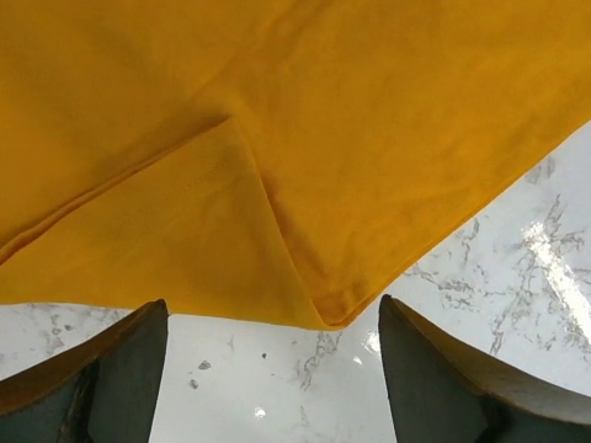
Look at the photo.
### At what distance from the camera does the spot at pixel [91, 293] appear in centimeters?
18.6 centimetres

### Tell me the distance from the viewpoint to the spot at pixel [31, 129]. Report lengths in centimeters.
16.1 centimetres

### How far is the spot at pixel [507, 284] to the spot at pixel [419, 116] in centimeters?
9.2 centimetres

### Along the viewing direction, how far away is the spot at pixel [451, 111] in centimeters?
17.9 centimetres

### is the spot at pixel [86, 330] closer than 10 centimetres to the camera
no

